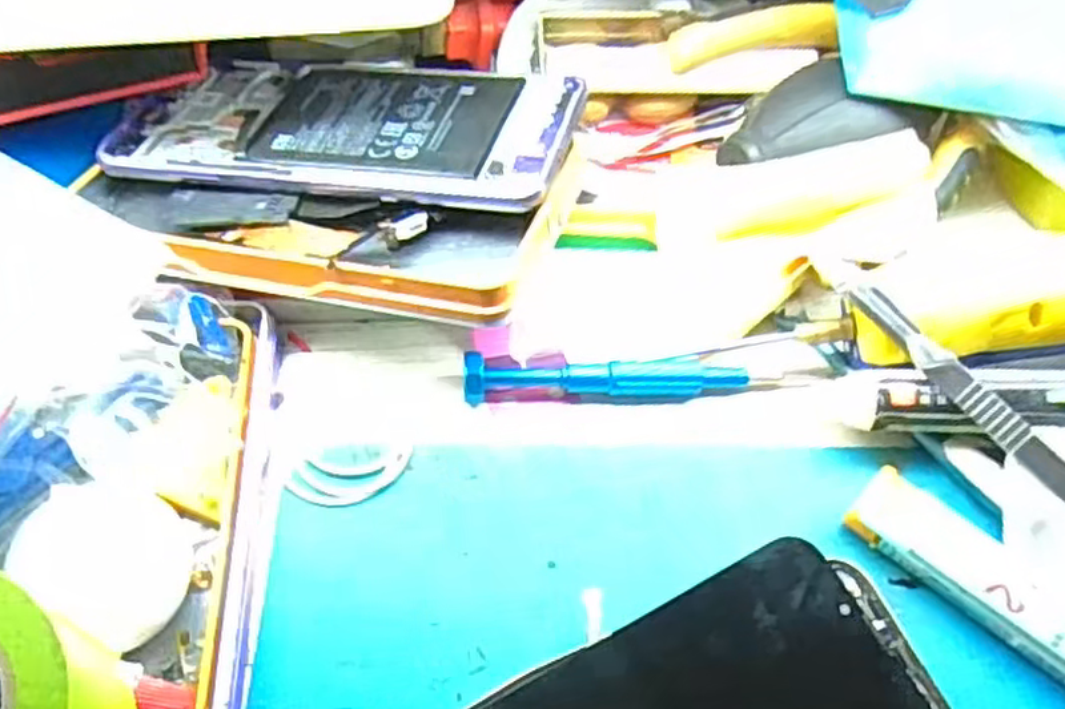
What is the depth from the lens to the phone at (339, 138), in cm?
29.9
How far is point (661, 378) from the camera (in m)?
0.273
